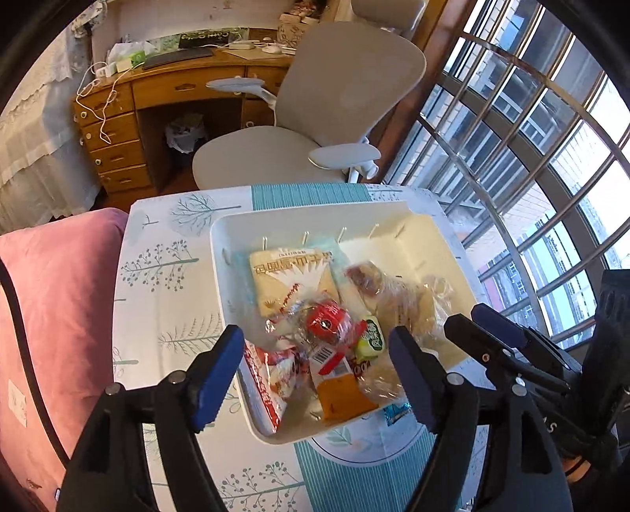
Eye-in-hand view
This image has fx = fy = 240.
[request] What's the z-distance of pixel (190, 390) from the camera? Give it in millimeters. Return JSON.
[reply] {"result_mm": 66}
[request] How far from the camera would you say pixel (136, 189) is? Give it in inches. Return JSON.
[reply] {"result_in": 40}
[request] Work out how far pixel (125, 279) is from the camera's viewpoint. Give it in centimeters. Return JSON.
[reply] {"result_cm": 28}
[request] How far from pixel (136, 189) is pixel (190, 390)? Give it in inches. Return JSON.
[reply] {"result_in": 55}
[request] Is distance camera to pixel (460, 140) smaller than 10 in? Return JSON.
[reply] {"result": false}
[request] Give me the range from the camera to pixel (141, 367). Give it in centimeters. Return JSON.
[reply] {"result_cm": 23}
